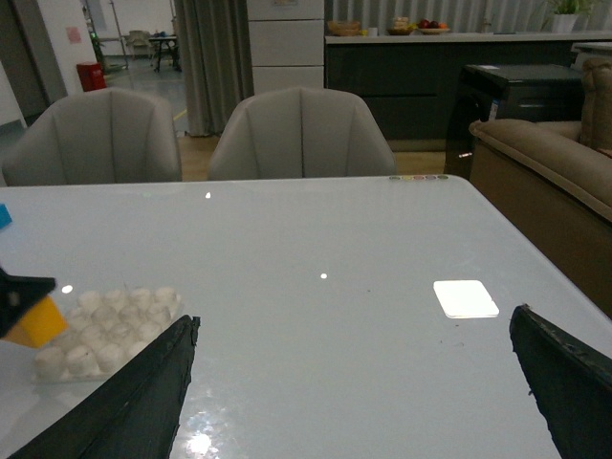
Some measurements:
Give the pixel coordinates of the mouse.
not found
Depth estimate for the spot at pixel (88, 259), please.
60.8 centimetres
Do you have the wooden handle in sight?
nope
Can the camera see the yellow block right now?
yep
